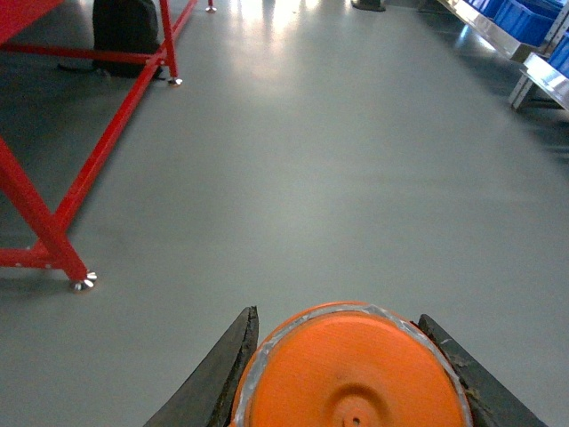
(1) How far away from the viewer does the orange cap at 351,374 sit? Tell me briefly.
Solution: The camera sees the orange cap at 351,374 at a depth of 66mm.
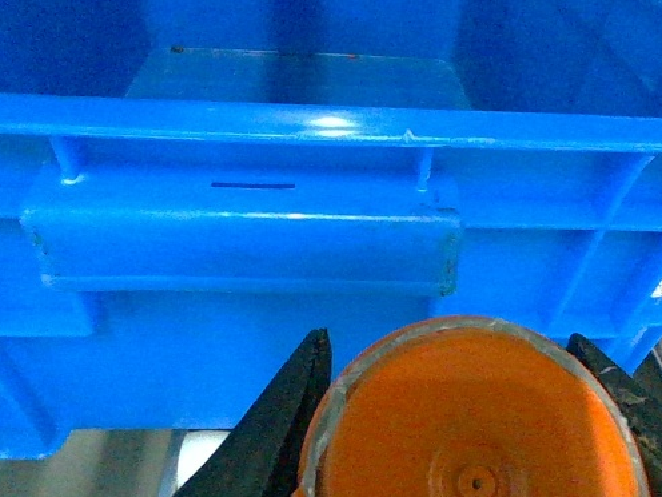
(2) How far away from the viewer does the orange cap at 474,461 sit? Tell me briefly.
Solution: The camera sees the orange cap at 474,461 at a depth of 64mm.
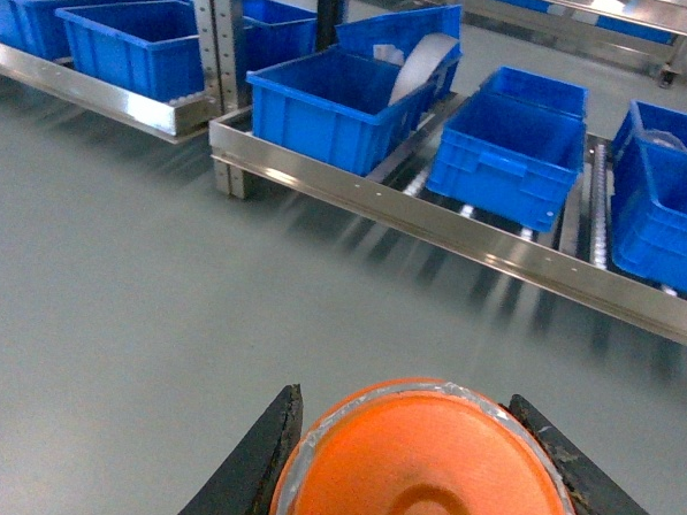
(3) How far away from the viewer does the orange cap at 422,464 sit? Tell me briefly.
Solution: The camera sees the orange cap at 422,464 at a depth of 66mm.
